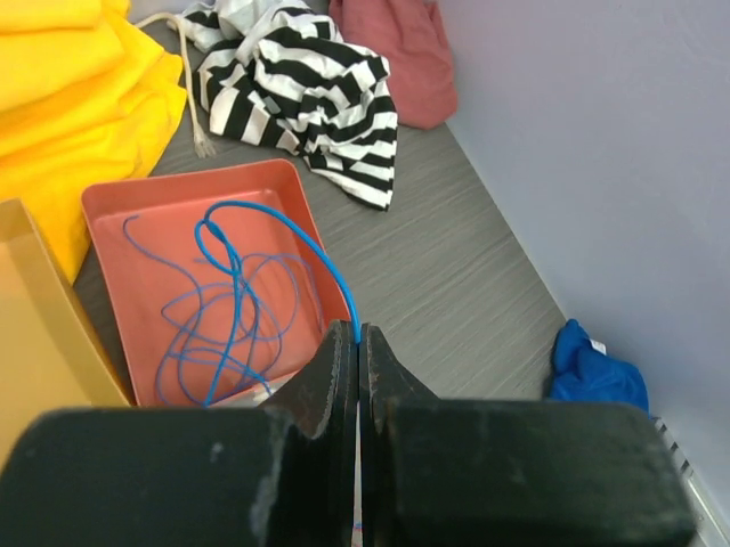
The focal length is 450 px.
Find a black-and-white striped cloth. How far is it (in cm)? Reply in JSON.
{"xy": [280, 82], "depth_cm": 44.1}
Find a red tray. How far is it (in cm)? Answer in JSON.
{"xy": [168, 204], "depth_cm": 41.8}
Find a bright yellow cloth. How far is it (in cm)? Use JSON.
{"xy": [103, 130], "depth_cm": 36.6}
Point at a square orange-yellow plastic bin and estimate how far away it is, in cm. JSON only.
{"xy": [54, 367], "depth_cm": 34.4}
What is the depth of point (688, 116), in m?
0.447
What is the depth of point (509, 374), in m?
0.547
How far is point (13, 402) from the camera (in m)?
0.328
